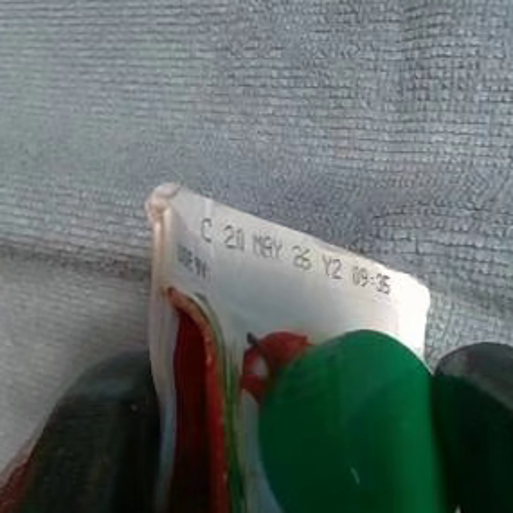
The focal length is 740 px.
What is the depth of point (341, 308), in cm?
11.0
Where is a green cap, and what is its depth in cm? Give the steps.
Position in the image: (350, 449)
Edges: (264, 461), (432, 430)
Apparent span = √((432 - 264)² + (461 - 430)²) = 171 px
Real span ≈ 2.1 cm
Depth = focal length × real span / apparent span = 740 × 2.1 / 171 = 9.1 cm
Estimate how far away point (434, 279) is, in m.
0.12
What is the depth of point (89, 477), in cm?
6.6
